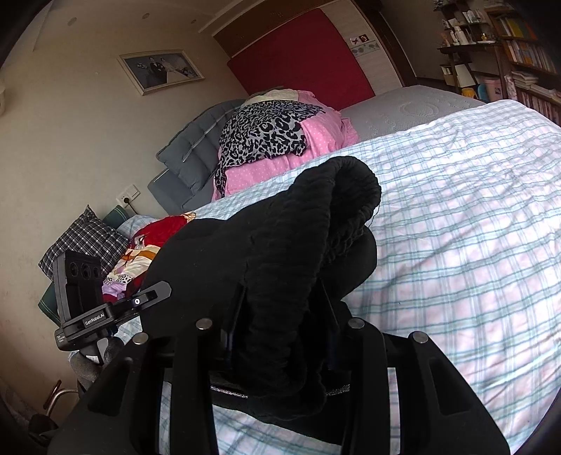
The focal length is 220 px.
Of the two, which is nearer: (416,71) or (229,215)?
(229,215)

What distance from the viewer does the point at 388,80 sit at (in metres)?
2.576

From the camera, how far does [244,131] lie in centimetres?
115.1

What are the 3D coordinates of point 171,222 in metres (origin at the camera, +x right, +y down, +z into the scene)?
(-0.457, -0.032, 0.858)

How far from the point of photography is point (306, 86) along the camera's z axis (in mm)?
2866

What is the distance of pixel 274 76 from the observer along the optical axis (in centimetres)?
289.8

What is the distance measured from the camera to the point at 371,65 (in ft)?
8.193

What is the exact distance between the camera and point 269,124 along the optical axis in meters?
0.988

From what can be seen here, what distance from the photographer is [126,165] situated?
1.249 m

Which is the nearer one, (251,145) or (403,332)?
(403,332)

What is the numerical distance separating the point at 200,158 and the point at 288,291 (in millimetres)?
1727

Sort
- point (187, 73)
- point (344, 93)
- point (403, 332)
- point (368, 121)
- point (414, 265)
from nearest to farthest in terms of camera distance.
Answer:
1. point (403, 332)
2. point (414, 265)
3. point (368, 121)
4. point (187, 73)
5. point (344, 93)

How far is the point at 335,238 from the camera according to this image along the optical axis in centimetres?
11.7

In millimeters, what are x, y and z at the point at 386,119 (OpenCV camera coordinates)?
(774, -780, 1247)

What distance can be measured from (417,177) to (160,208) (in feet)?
5.199

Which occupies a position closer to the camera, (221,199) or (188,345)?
(188,345)

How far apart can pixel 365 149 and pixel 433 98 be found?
4.597 feet

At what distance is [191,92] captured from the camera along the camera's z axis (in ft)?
6.636

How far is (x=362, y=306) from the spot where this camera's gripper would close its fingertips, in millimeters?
164

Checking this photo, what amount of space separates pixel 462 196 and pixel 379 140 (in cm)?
31.7

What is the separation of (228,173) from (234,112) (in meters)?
1.529

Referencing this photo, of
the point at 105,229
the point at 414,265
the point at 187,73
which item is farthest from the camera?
the point at 187,73

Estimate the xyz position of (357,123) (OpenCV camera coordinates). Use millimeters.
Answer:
(643, -855, 1502)

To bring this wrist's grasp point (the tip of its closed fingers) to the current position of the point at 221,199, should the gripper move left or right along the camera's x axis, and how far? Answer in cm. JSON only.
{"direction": "left", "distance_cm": 22.4}

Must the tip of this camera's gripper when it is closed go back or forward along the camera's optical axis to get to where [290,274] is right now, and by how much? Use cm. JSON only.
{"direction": "back", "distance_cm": 4.7}

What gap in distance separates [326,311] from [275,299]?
0.022 meters

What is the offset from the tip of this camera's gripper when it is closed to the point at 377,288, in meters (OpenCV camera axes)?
(0.125, 0.038, 0.116)
